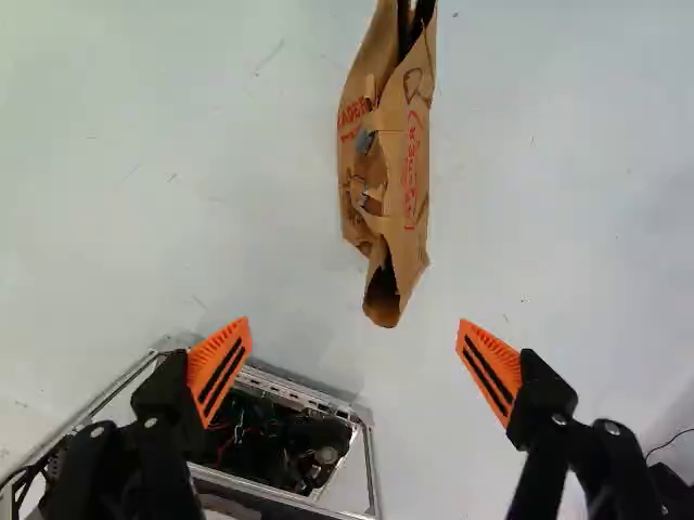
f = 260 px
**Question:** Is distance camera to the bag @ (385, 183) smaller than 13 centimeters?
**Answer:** no

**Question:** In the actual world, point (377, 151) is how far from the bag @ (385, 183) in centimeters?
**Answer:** 3.6

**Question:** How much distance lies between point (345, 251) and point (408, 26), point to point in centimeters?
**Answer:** 43.0

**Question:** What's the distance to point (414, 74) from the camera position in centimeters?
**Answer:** 30.0

